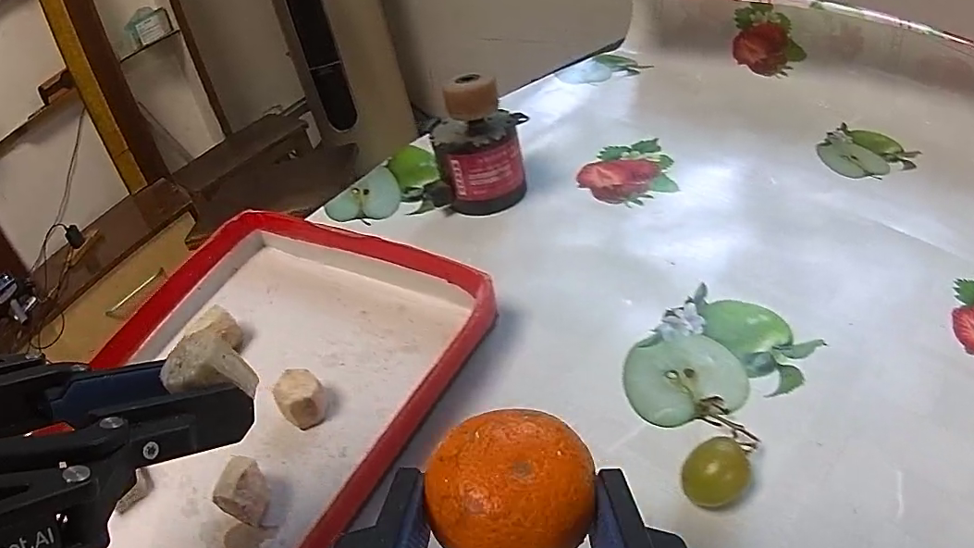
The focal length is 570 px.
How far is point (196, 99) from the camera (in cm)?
172.9
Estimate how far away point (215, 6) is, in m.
1.638
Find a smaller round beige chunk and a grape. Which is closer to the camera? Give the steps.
Smaller round beige chunk: at (297, 392), depth ≈ 25.8 cm
Grape: at (719, 471), depth ≈ 19.7 cm
Compare the depths: 19.7 < 25.8
Closer to the camera: grape
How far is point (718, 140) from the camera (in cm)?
39.9
